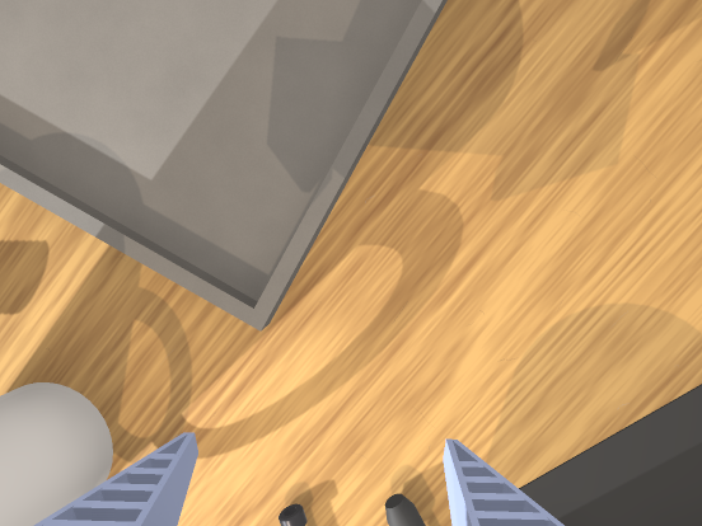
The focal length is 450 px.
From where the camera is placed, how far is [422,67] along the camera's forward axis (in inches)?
8.00

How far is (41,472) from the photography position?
185 mm

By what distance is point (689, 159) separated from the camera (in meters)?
0.20

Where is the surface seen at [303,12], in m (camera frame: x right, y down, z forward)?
(-0.021, -0.112, 0.202)

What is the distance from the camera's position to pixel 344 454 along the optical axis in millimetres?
221

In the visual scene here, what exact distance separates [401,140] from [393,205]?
0.097 feet

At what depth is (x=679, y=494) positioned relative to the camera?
0.689ft

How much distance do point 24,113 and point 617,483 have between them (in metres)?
0.33

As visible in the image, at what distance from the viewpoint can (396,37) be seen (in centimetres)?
20.0

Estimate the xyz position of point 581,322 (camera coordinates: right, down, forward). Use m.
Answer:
(0.106, 0.027, 0.208)

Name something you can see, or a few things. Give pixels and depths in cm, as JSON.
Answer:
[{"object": "mug", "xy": [18, 465], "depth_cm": 17.8}, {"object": "tray", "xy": [185, 97], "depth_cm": 20.9}]

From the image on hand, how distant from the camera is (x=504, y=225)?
20.6 cm

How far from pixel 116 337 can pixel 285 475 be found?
0.11 metres

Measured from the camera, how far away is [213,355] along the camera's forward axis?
0.22m

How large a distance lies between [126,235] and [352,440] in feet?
0.47
